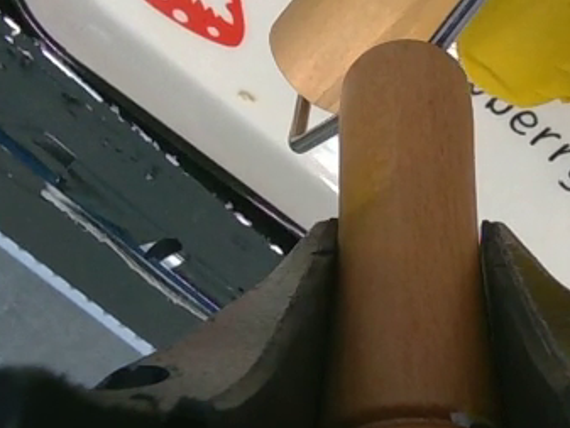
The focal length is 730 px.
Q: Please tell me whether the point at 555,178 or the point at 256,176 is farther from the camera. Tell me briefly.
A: The point at 256,176 is the farther one.
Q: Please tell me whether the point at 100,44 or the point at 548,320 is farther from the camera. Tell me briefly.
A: The point at 100,44 is the farther one.
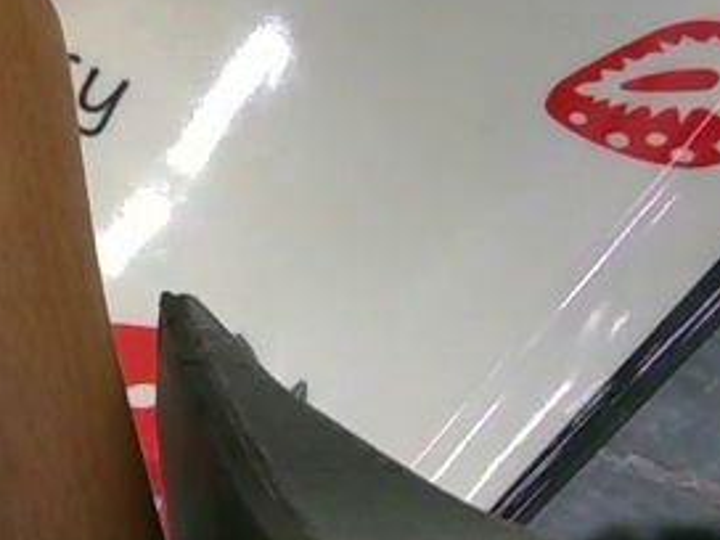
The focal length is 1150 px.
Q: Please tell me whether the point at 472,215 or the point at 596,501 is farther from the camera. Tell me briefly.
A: The point at 596,501 is the farther one.
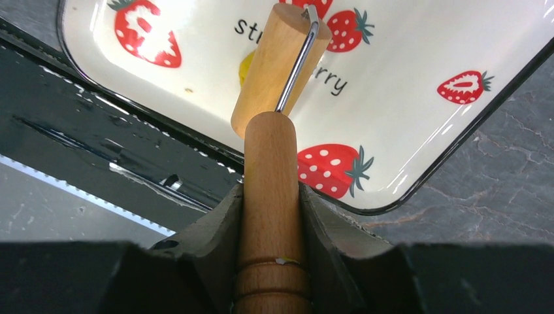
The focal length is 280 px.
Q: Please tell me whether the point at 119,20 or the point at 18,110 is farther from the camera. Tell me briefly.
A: The point at 18,110 is the farther one.
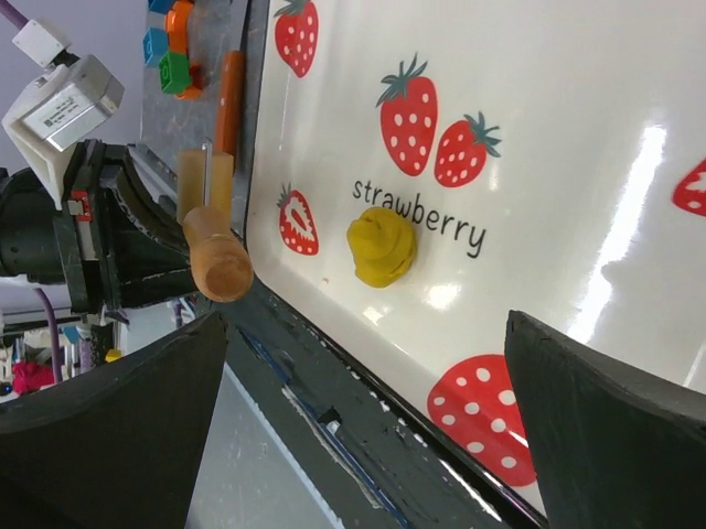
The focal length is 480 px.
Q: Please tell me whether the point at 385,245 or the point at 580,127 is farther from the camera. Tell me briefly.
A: The point at 385,245 is the farther one.
